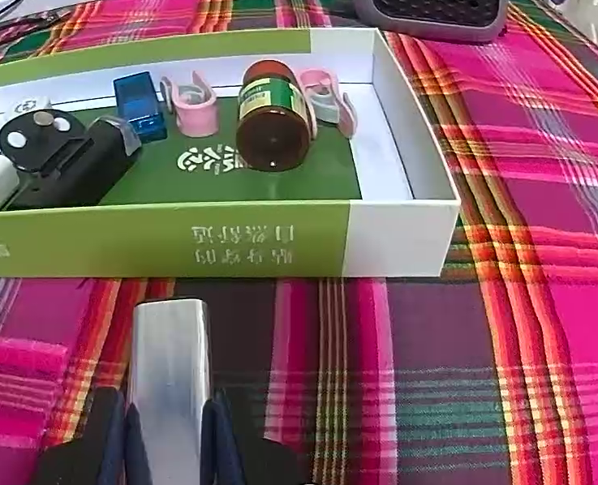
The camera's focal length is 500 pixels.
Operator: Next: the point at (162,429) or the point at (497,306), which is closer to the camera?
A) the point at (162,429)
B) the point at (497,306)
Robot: A) the point at (162,429)
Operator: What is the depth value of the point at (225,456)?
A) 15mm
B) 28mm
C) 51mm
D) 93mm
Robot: D) 93mm
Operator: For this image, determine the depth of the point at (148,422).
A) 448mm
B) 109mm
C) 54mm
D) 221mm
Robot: B) 109mm
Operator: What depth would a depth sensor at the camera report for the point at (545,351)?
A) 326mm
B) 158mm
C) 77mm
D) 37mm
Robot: B) 158mm
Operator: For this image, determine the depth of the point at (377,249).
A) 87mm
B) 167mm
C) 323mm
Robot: B) 167mm
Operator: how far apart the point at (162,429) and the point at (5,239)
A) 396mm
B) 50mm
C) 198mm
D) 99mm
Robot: D) 99mm
